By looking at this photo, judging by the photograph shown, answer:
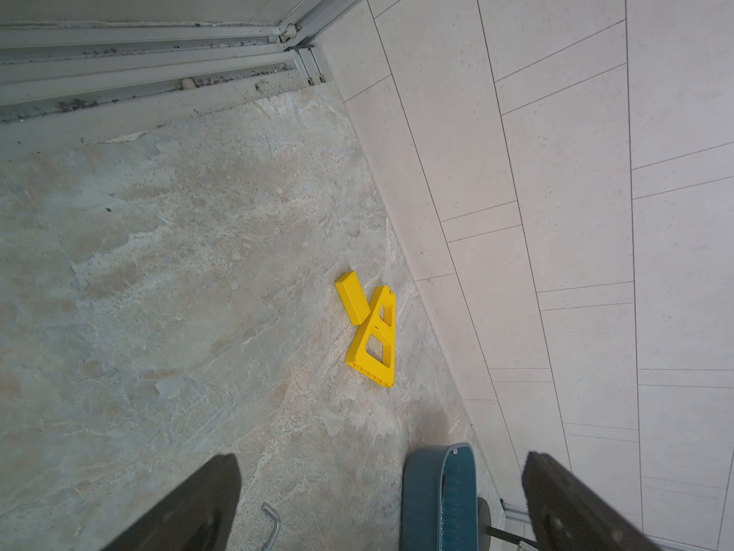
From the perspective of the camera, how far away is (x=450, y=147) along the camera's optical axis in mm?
451

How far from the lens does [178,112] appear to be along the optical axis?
276mm

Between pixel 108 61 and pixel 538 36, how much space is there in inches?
16.46

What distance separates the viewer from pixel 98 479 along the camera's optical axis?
18.4 cm

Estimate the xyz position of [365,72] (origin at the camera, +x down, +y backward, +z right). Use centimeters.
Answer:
(-26.9, -45.0, 0.0)

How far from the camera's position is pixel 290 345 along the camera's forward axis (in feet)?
1.021

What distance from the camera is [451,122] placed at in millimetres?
435

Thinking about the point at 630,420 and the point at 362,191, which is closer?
the point at 362,191

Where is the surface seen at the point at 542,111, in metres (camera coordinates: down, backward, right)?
(-0.190, -0.380, 0.220)

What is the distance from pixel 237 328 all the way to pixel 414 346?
33.0 centimetres

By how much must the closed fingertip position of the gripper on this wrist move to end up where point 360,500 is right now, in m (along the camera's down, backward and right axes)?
(0.199, -0.267, -0.013)

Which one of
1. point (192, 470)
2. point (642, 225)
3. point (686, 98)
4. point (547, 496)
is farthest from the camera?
point (642, 225)

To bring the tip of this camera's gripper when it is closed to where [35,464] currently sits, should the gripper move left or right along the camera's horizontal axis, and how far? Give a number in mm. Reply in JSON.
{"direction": "left", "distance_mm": 179}

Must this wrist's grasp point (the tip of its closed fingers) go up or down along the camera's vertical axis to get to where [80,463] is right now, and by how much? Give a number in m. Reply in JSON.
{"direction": "down", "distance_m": 0.046}

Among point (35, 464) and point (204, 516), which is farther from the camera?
point (35, 464)

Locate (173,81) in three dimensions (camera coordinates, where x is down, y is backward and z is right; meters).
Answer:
(-0.159, -0.288, -0.169)

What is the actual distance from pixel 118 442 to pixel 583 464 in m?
0.863

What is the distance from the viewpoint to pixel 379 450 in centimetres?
40.3

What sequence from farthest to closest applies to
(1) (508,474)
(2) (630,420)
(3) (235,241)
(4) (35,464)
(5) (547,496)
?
1. (1) (508,474)
2. (2) (630,420)
3. (3) (235,241)
4. (4) (35,464)
5. (5) (547,496)

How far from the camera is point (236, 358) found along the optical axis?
264 millimetres

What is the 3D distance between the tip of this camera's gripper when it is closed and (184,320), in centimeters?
20.2

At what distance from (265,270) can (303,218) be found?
0.262 ft

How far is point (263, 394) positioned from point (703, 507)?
3.017 ft

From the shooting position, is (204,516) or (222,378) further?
(222,378)

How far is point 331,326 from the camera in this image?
36.4cm

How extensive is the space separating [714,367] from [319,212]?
628mm

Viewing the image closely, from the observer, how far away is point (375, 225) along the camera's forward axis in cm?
47.6
